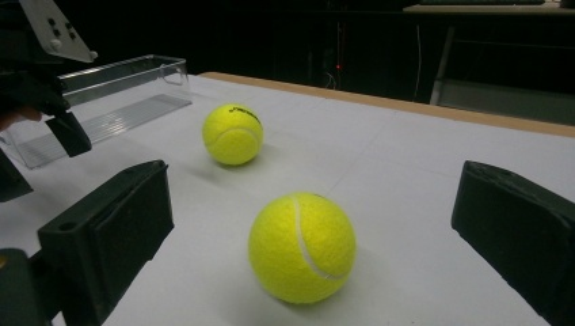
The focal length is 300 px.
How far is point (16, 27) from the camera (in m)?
0.197
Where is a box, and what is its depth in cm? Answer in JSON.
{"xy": [122, 93], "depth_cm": 40.1}
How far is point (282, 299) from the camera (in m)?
0.171
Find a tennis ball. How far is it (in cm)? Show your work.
Location: (303, 235)
Endpoints: (301, 192), (301, 302)
Size in pixels = 302 − 192 = 110 px
Actual size ≈ 6.1 cm
Distance from the camera = focal length × actual size ÷ size in pixels = 300 × 6.1 ÷ 110 = 16.6 cm
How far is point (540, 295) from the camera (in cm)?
6.6
